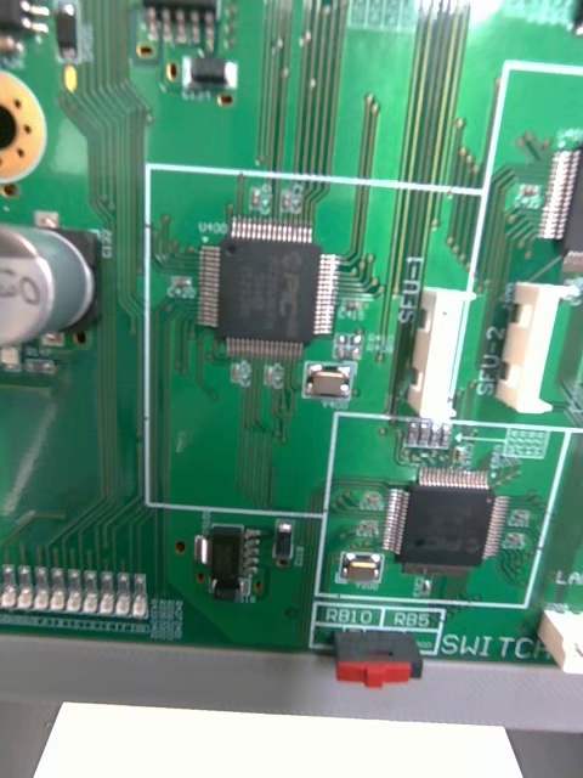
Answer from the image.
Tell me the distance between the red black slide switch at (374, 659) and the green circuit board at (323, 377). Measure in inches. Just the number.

1.3

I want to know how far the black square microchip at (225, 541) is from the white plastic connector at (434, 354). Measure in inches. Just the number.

1.2

